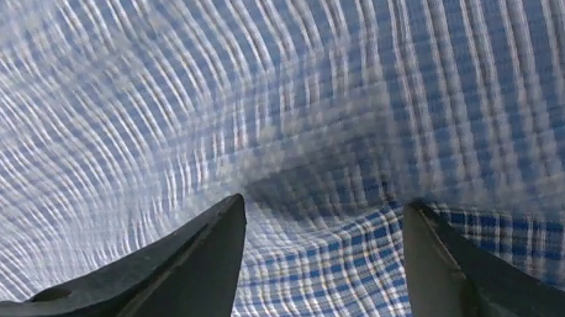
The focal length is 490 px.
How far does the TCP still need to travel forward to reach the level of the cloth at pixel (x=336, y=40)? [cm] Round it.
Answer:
roughly 3 centimeters
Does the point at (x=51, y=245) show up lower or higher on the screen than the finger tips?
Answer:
lower
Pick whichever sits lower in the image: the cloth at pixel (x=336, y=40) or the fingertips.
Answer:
the fingertips
